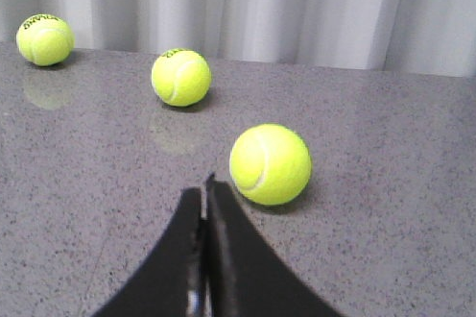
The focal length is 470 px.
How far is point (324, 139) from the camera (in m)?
0.501
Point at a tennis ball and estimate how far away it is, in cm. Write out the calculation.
Pixel: (271, 163)
Endpoints: (229, 164), (311, 164)
Span in pixels = 311 - 229 = 82 px
Physical span ≈ 6.6 cm
Distance = focal length · physical span / span in pixels = 470 · 6.6 / 82 = 37.8 cm
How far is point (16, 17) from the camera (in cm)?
70.2
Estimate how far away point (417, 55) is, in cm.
69.6
